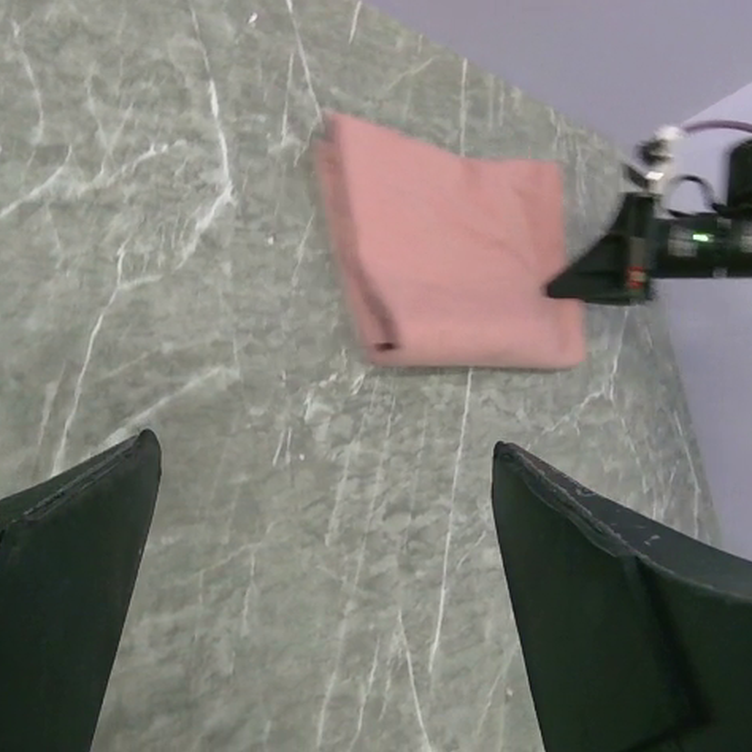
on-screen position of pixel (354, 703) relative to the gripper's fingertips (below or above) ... Below
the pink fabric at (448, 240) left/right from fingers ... Right 0.089 m
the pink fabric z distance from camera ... 0.550 m
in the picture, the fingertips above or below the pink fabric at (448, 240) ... Below
